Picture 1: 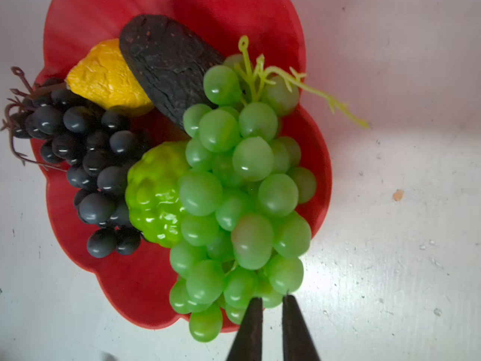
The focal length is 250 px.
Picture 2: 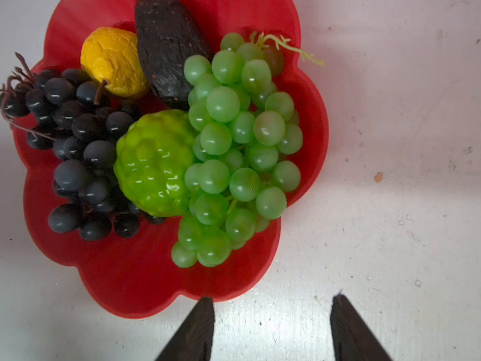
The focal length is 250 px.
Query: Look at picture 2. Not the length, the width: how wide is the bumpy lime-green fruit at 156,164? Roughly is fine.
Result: Just about 2 inches.
